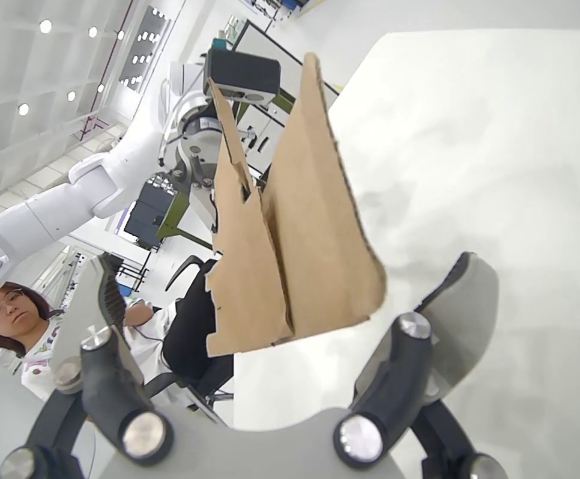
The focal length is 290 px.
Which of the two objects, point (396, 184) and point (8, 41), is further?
point (8, 41)

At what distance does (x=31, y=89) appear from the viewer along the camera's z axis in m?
4.14

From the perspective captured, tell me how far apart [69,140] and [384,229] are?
23.462ft

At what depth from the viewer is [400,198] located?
336 millimetres

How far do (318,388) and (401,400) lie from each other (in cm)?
28.5

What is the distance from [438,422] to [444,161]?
29.3cm

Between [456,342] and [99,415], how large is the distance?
0.294 feet

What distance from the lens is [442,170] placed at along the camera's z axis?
30.3cm

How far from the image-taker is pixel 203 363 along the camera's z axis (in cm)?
83.4

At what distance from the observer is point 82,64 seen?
4.88m

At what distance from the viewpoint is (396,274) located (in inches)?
11.71

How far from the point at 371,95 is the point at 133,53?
6.93 metres

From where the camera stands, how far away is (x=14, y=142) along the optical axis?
4.31 m

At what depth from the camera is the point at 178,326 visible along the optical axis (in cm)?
82.3

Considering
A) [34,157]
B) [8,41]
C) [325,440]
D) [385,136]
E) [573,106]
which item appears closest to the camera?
[325,440]

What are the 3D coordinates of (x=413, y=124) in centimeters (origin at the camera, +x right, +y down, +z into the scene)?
(15.8, -14.7, 36.7)

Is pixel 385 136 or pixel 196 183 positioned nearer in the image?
pixel 196 183

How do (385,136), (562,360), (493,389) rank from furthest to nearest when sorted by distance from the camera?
(385,136) → (493,389) → (562,360)

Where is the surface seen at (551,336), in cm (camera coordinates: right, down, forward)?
(16.1, 6.0, 17.5)

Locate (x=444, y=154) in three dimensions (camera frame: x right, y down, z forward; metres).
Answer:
(0.165, -0.091, 0.309)

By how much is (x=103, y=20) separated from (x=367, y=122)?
22.564 feet

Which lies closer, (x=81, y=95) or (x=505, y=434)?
(x=505, y=434)

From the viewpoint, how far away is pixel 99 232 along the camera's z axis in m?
4.63
